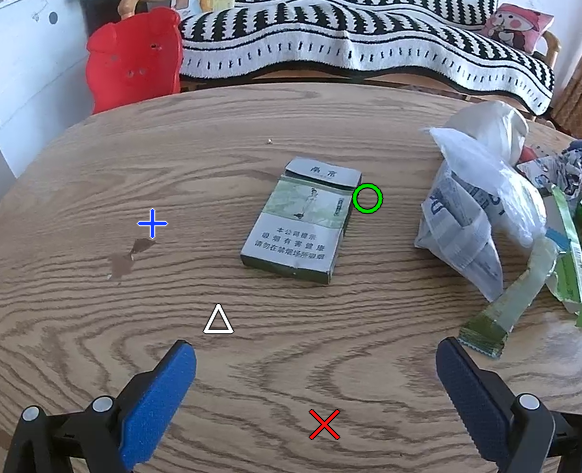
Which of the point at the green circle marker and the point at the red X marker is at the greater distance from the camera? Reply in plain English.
The point at the green circle marker is further.
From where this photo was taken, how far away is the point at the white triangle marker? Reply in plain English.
Around 158 mm.
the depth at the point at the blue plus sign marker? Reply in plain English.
Roughly 206 mm.
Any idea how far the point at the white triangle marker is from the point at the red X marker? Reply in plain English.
81 mm or so.
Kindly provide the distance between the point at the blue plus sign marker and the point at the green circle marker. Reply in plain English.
roughly 163 mm
